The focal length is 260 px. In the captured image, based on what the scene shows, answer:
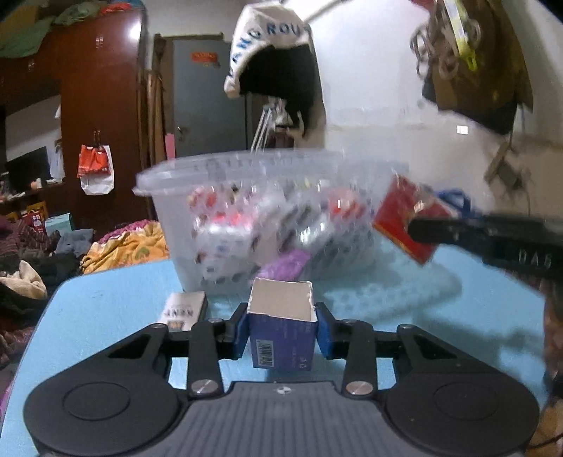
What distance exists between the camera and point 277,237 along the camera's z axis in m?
0.251

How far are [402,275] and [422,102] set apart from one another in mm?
730

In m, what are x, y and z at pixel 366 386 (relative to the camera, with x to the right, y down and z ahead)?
(0.023, 0.037, 0.061)

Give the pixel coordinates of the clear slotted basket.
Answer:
(267, 169)

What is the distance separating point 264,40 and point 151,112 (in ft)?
5.301

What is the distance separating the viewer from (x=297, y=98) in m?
1.195

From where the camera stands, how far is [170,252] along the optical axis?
0.783 ft

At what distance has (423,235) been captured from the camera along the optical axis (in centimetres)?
15.3

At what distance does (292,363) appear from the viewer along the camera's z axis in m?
0.134

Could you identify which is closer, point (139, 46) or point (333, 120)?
point (333, 120)

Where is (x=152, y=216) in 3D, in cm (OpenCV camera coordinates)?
(-119.7, -31.1, 221.9)

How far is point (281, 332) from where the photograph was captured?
0.125 m

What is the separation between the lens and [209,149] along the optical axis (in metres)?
2.459

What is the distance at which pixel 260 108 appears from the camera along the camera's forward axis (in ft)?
7.600

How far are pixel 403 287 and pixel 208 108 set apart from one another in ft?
8.635

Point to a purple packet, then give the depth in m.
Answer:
[286, 265], 0.224 m

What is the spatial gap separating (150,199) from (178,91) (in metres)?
1.108

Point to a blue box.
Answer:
[281, 346]

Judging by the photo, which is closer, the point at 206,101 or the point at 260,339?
the point at 260,339

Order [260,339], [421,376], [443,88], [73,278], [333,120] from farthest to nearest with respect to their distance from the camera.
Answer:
[333,120] → [443,88] → [73,278] → [260,339] → [421,376]

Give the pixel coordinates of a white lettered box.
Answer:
(184, 311)
